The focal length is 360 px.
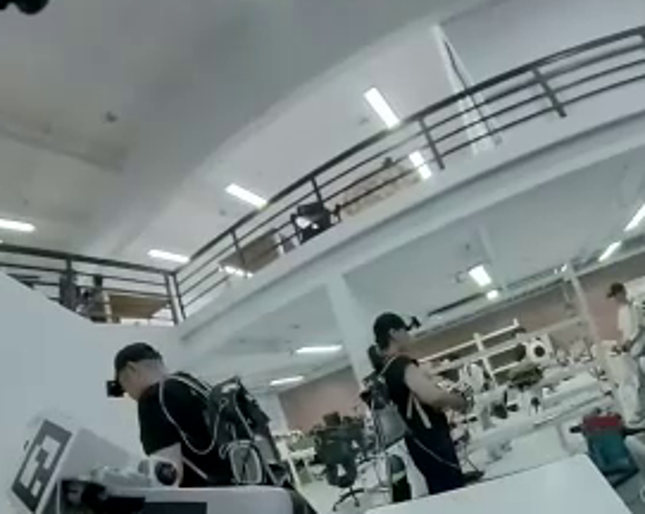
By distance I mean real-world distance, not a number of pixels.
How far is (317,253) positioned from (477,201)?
5.260ft

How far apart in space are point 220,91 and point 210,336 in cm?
304.3

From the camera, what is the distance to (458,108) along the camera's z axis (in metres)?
3.68

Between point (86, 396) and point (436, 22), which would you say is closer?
point (86, 396)

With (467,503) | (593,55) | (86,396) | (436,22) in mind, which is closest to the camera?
(467,503)

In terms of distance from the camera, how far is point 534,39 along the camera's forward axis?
3.36m

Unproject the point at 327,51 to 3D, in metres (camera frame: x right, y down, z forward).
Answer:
(-0.018, -2.448, 4.279)

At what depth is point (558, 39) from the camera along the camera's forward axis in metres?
3.22

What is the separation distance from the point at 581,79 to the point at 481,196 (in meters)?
1.65

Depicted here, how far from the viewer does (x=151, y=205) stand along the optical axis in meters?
5.94

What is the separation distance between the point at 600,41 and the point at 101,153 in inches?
244.43

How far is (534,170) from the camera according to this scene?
2853mm

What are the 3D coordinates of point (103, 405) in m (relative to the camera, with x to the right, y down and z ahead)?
(-1.448, 0.860, 2.099)

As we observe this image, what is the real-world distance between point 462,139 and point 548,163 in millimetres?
974

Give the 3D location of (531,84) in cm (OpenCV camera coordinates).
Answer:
(194.5, -182.6, 319.4)

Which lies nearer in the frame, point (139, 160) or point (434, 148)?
point (434, 148)

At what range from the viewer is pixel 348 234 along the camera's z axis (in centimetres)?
354.7

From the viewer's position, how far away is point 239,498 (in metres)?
0.14

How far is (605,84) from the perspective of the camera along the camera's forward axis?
9.285 feet

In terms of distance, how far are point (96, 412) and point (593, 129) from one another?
4.29 m

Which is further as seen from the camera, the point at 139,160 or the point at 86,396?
the point at 139,160

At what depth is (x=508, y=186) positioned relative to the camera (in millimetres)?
2944

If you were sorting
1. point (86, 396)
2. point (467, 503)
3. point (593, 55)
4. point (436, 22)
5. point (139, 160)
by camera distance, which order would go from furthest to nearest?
point (139, 160) > point (436, 22) > point (593, 55) > point (86, 396) > point (467, 503)
